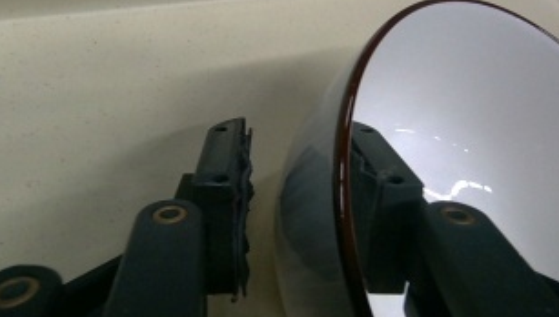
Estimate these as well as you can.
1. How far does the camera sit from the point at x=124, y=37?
128mm
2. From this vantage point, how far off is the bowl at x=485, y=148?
175mm
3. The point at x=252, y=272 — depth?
124mm
